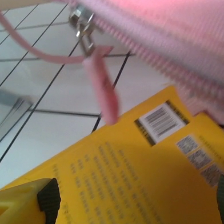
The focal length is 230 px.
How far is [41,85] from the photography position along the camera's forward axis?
12.77 inches

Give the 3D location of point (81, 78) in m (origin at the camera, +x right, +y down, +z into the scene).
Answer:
(-0.040, -0.045, 0.303)

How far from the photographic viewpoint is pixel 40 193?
81 millimetres

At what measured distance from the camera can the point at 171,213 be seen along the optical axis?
148 mm

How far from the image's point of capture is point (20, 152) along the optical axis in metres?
0.257

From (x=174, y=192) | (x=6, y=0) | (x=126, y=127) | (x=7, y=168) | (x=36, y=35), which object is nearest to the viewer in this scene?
(x=174, y=192)

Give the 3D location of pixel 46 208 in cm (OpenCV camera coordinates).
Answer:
(-2.4, 3.6, 8.6)

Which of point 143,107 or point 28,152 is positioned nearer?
point 143,107

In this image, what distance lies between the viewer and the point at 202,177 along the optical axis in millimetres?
154

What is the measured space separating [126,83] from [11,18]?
0.421 m

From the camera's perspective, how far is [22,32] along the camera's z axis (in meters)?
0.469

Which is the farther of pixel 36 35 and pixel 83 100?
pixel 36 35

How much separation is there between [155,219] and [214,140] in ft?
0.236

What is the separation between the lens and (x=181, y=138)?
0.587ft

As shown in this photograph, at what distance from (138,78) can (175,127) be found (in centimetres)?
9.5

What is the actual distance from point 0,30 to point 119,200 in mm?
498

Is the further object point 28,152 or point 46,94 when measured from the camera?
point 46,94

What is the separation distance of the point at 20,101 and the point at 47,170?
0.404 feet

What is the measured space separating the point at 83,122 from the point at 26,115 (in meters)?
0.088

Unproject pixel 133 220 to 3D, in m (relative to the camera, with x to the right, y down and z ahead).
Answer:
(0.015, 0.074, 0.155)

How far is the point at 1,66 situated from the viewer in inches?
15.93

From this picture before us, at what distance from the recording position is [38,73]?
0.346 m

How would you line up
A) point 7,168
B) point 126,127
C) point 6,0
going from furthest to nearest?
point 6,0 → point 7,168 → point 126,127
